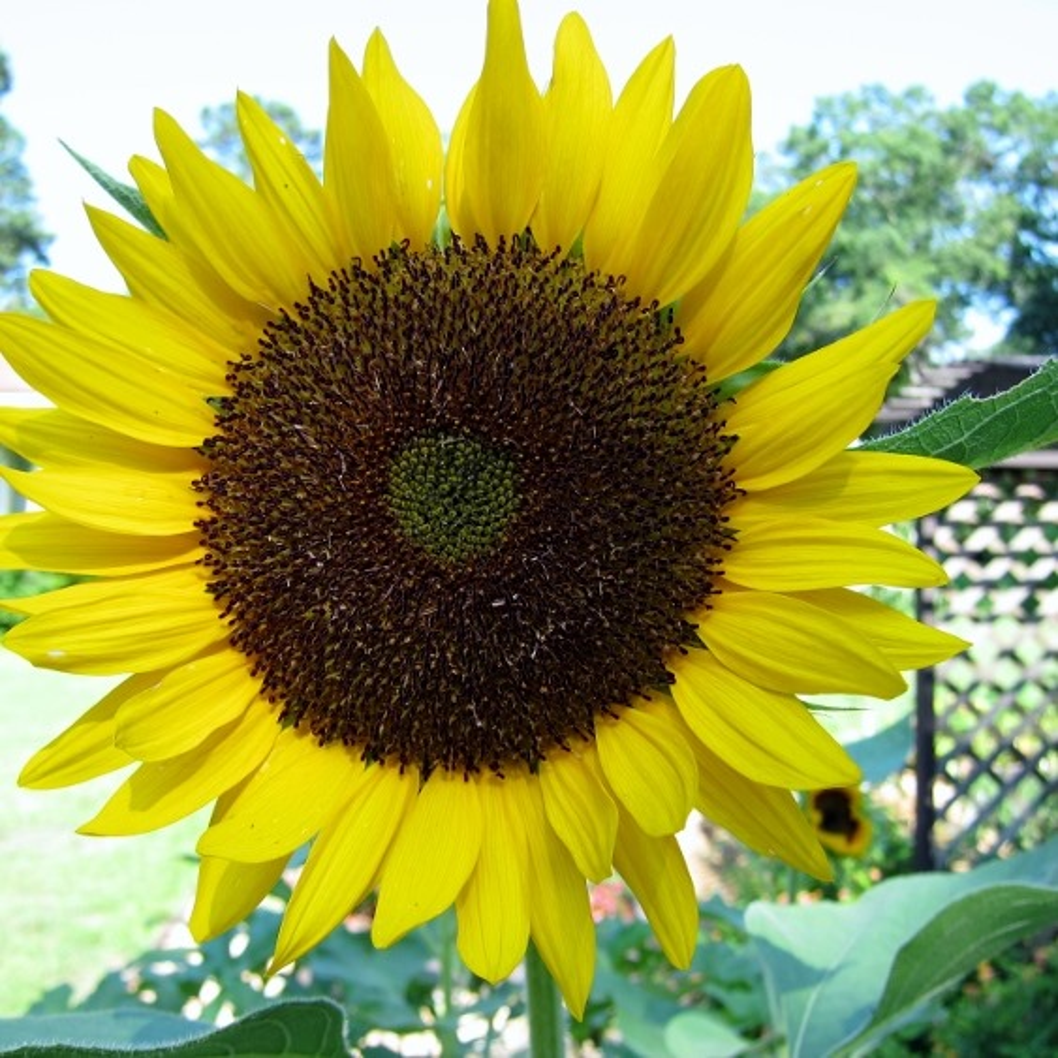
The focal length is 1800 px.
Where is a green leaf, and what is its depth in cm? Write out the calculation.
Position in the image: (121, 192)
Endpoints: (61, 141), (164, 233)
Apparent size = √((164 − 61)² + (233 − 141)²) = 138 px
Physical size ≈ 3.4 cm
Depth = focal length × physical size ÷ apparent size = 1800 × 3.4 ÷ 138 = 44.3 cm
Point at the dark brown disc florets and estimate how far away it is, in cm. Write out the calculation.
Position in the image: (465, 504)
Endpoints: (277, 703), (653, 309)
Apparent size = √((653 − 277)² + (703 − 309)²) = 545 px
Physical size ≈ 13.5 cm
Depth = focal length × physical size ÷ apparent size = 1800 × 13.5 ÷ 545 = 44.6 cm
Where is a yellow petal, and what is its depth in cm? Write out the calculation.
Position in the image: (863, 489)
Endpoints: (730, 508), (976, 478)
Apparent size = √((976 − 730)² + (508 − 478)²) = 248 px
Physical size ≈ 5.7 cm
Depth = focal length × physical size ÷ apparent size = 1800 × 5.7 ÷ 248 = 41.4 cm
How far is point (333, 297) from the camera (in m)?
0.452
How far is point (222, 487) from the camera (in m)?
0.461
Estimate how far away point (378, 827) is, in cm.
44.2
